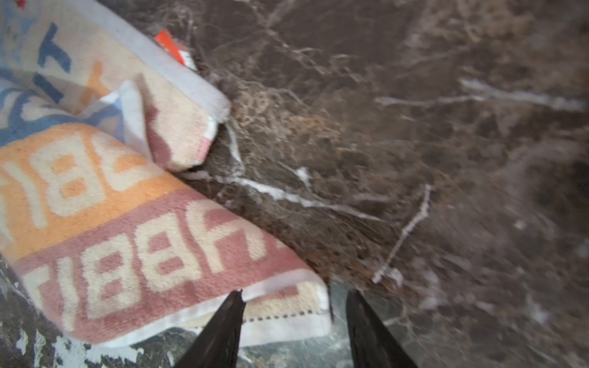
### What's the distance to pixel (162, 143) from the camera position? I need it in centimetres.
I'd estimate 13.6 centimetres.

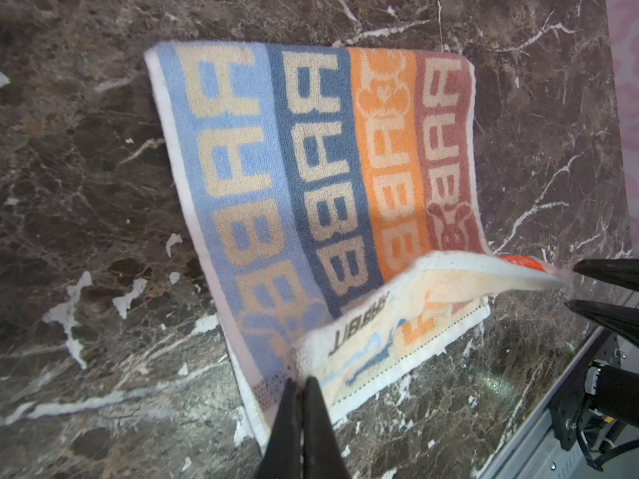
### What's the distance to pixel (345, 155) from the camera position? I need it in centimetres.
I'd estimate 20.2 centimetres.

